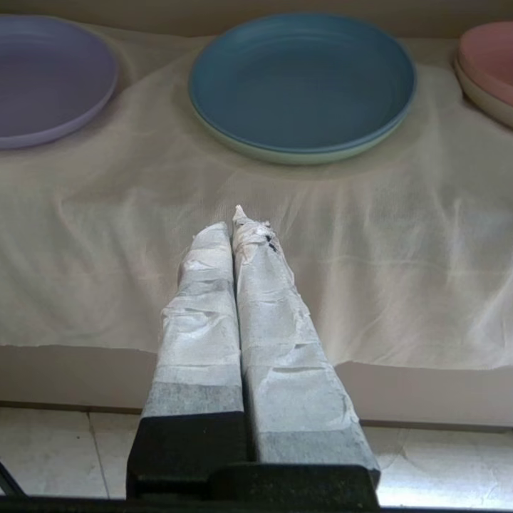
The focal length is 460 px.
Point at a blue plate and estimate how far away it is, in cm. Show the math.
Pixel: (303, 79)
Opposite edges: (189, 83), (415, 83)
Apparent size = 415 − 189 = 226 px
True size ≈ 19.0 cm
Depth = focal length × true size ÷ apparent size = 460 × 19.0 ÷ 226 = 38.7 cm
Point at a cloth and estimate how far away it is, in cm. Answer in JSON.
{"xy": [465, 236], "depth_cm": 37.4}
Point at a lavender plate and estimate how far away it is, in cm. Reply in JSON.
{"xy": [6, 83], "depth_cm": 44.6}
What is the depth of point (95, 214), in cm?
37.2
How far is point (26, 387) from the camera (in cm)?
62.7
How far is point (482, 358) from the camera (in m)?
0.45
